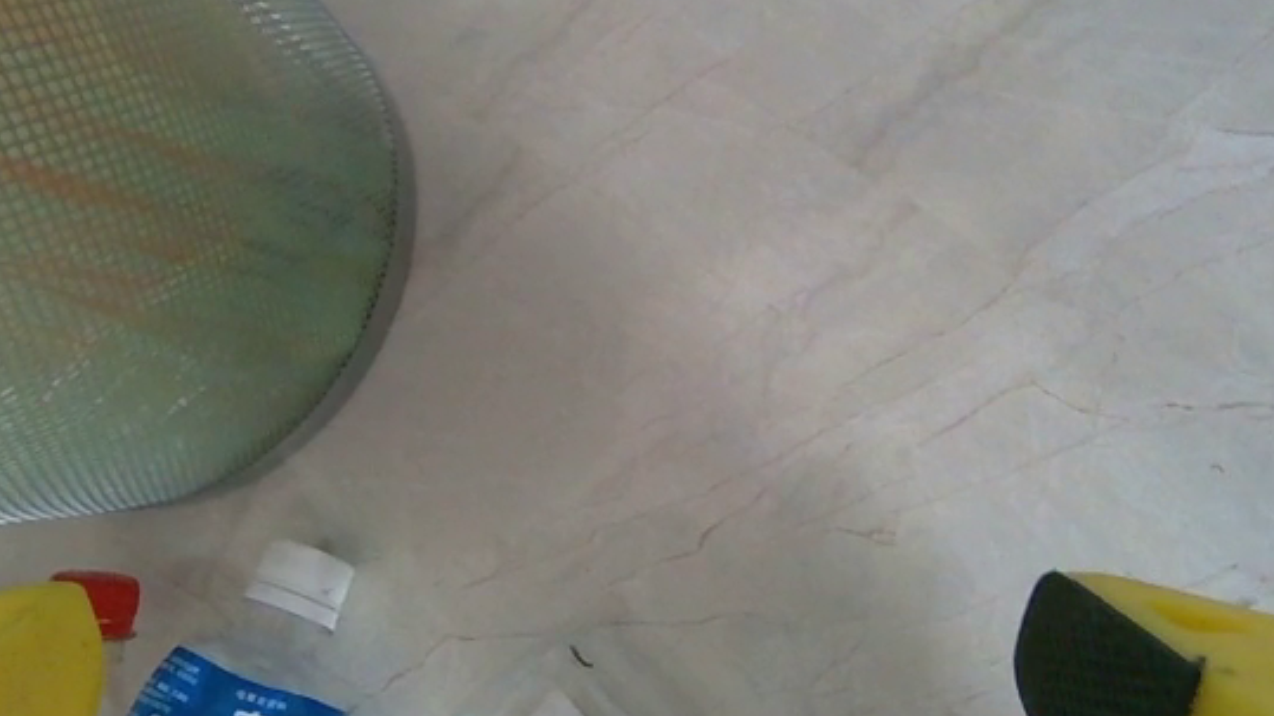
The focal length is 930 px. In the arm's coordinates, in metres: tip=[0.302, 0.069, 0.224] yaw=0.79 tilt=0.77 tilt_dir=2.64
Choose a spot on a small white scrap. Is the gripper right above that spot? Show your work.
Small white scrap: pixel (301, 577)
Going straight down, the gripper lands at: (735, 567)
Gap right in the picture ≈ -0.136 m
Gap up in the picture ≈ -0.004 m
Picture right, in the arm's axes = (cos(yaw), sin(yaw)) = (cos(0.79), sin(0.79)) = (0.704, 0.710)
Picture up, in the arm's axes = (-sin(yaw), cos(yaw)) = (-0.710, 0.704)
Move = gap right * picture right + gap up * picture up = -0.136 * (0.704, 0.710) + (-0.004) * (-0.710, 0.704) = (-0.093, -0.099) m
Target = tip + move = (0.302, 0.069) + (-0.093, -0.099) = (0.209, -0.030) m
Distance to move = sqrt((-0.093)^2 + (-0.099)^2) = 0.136 m
Lined up (within 0.02 m)? 0.136 >= 0.02, so no
